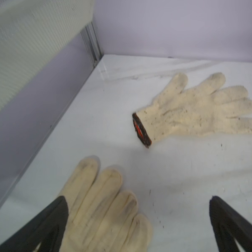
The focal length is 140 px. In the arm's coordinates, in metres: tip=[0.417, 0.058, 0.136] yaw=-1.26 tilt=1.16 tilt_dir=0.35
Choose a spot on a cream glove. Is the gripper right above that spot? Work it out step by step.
Cream glove: at (103, 207)
Where the gripper would land: (147, 224)
Gap right in the image ≈ -0.056 m
Gap up in the image ≈ 0.017 m
Image right, in the arm's axes = (cos(yaw), sin(yaw)) = (cos(-1.26), sin(-1.26)) = (0.306, -0.952)
Image up, in the arm's axes = (-sin(yaw), cos(yaw)) = (0.952, 0.306)
Move = gap right × image right + gap up × image up = -0.056 × (0.306, -0.952) + 0.017 × (0.952, 0.306) = (-0.001, 0.059) m
Target = tip + move = (0.417, 0.058) + (-0.001, 0.059) = (0.416, 0.117) m
Distance to move = √((-0.001)² + 0.059²) = 0.059 m
Lined up (within 0.02 m)? 0.059 ≥ 0.02, so no
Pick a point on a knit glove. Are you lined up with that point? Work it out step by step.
Knit glove: at (199, 109)
Where the gripper would land: (147, 224)
Gap right in the image ≈ 0.099 m
Gap up in the image ≈ 0.160 m
Image right, in the arm's axes = (cos(yaw), sin(yaw)) = (cos(-1.26), sin(-1.26)) = (0.306, -0.952)
Image up, in the arm's axes = (-sin(yaw), cos(yaw)) = (0.952, 0.306)
Move = gap right × image right + gap up × image up = 0.099 × (0.306, -0.952) + 0.160 × (0.952, 0.306) = (0.183, -0.045) m
Target = tip + move = (0.417, 0.058) + (0.183, -0.045) = (0.600, 0.013) m
Distance to move = √(0.183² + (-0.045)²) = 0.188 m
Lined up (within 0.02 m)? 0.188 ≥ 0.02, so no
